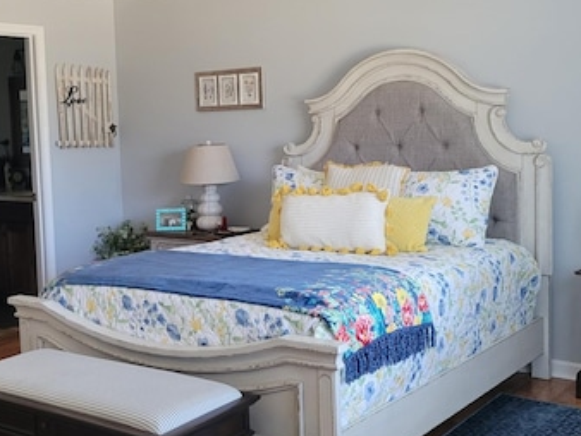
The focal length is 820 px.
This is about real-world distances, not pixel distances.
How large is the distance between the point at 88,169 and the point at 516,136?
296 cm

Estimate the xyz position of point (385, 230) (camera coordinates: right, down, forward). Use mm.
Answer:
(450, 59, 3963)

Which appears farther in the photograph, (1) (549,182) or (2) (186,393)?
(1) (549,182)

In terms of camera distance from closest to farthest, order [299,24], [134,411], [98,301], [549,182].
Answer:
1. [134,411]
2. [98,301]
3. [549,182]
4. [299,24]

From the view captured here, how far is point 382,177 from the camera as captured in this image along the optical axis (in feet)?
14.1

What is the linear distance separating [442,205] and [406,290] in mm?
1044

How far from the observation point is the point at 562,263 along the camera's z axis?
14.3 feet

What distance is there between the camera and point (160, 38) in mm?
5651

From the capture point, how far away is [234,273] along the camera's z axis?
332cm

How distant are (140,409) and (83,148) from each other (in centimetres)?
351

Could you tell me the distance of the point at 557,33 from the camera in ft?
13.9

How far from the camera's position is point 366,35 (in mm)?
4801

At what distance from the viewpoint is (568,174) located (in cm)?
428

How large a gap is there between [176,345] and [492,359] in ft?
5.14

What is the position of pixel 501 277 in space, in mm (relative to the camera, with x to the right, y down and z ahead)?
(970, 271, 3914)

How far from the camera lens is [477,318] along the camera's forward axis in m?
3.67

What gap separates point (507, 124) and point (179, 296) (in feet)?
7.16

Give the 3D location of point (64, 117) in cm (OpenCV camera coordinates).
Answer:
(-155, -69, 550)

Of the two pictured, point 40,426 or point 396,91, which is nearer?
point 40,426

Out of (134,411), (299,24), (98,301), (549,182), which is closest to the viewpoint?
(134,411)

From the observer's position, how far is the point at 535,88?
433 cm

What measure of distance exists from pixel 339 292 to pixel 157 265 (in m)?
0.95

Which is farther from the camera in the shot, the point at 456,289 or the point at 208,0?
the point at 208,0
